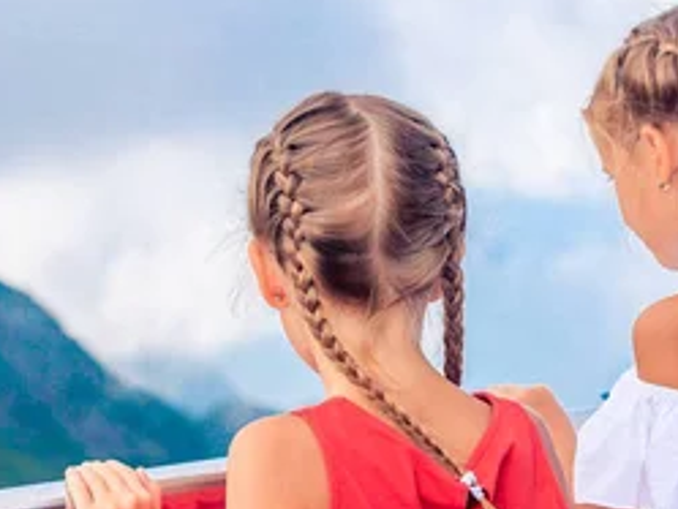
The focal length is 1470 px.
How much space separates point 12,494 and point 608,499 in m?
0.38

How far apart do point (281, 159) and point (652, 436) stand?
31 centimetres

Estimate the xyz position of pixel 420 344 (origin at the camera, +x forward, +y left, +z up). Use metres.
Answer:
(0.77, -0.04, -0.05)

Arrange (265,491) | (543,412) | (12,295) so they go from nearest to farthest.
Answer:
(265,491) → (543,412) → (12,295)

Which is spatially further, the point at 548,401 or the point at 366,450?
the point at 548,401

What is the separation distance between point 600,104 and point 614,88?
2 centimetres

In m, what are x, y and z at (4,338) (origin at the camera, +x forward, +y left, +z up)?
(22.93, 5.27, -1.33)

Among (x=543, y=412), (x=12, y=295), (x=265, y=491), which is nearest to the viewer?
(x=265, y=491)

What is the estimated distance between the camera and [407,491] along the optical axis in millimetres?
721

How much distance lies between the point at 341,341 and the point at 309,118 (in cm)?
12

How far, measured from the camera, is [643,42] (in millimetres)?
1001

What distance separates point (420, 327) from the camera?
0.78 meters

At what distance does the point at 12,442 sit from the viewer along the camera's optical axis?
76.6 feet

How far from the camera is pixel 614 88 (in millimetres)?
1015

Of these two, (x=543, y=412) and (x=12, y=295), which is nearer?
(x=543, y=412)

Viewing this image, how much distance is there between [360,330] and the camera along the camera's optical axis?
0.76 metres

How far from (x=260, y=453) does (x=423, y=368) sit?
0.11 metres

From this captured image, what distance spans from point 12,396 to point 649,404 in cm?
2327

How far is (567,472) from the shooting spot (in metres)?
0.93

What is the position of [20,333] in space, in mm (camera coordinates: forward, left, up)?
(22869, 4997, -1236)

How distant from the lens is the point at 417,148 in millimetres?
758

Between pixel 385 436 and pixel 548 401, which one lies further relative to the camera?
pixel 548 401

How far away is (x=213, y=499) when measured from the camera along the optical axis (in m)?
0.82
